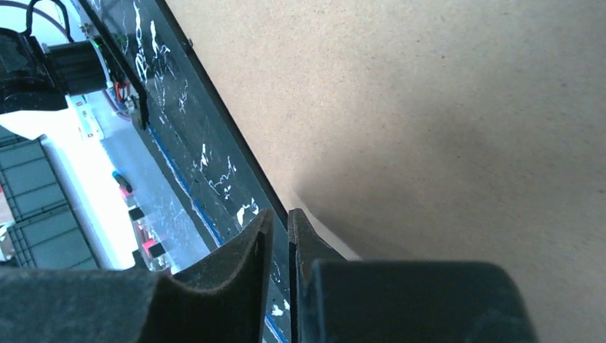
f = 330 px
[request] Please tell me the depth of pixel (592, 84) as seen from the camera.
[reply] 6.5 centimeters.
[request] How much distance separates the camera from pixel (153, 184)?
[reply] 53.8 centimeters.
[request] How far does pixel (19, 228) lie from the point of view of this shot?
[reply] 201.9 centimeters.
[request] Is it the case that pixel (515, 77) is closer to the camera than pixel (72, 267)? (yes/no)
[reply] Yes.
